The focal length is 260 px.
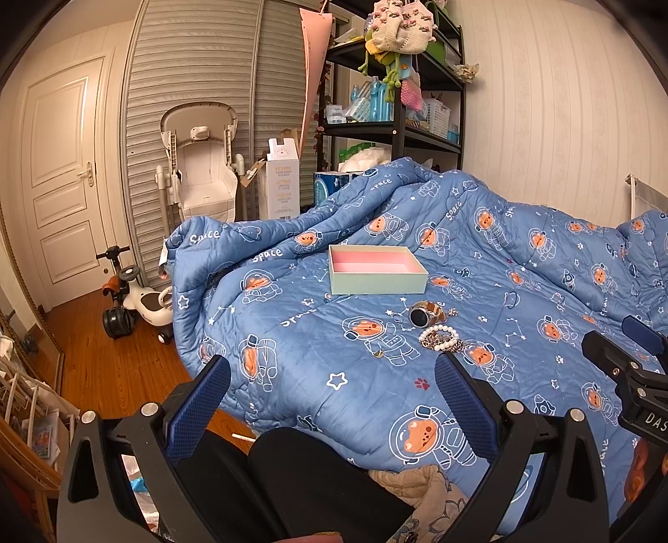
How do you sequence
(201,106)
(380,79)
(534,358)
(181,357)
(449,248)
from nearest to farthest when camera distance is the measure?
(534,358), (181,357), (449,248), (380,79), (201,106)

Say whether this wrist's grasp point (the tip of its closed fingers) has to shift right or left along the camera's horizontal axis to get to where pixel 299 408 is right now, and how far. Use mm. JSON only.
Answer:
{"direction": "left", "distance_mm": 46}

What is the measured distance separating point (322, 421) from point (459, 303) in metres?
0.371

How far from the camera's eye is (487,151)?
4.069 ft

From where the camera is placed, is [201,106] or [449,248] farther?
[201,106]

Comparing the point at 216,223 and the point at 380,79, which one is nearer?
the point at 216,223

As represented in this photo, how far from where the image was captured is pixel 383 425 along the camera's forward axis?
0.254m

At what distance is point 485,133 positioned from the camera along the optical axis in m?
1.199

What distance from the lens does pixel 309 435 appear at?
0.316 meters

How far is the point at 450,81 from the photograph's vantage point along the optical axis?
1.065 metres

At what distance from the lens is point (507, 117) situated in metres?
1.041

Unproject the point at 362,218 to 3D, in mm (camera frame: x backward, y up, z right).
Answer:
(-705, 177, 81)

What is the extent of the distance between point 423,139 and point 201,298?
44.10 inches

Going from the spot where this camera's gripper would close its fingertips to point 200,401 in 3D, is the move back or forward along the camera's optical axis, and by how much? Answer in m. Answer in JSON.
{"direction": "back", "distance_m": 0.052}

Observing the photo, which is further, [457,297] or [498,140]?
[498,140]

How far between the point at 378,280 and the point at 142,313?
4.258 feet

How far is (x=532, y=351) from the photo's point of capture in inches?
13.88

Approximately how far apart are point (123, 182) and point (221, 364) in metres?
1.626

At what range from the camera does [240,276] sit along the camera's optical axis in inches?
19.61

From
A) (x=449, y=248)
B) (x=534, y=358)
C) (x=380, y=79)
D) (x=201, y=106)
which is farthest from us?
(x=201, y=106)

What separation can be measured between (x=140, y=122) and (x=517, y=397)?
188.8cm

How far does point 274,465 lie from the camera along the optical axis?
24.9 cm

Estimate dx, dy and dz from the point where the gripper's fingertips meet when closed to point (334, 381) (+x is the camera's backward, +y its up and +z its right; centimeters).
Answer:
(-17.8, -9.3, 0.1)

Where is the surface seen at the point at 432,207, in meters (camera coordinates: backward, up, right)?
(-0.656, 0.206, 0.276)

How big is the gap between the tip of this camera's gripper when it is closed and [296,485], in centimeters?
21.6

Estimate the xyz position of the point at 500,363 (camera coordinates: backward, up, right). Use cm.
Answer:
(-33.6, -13.3, 27.1)

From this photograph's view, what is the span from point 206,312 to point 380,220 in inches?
19.32
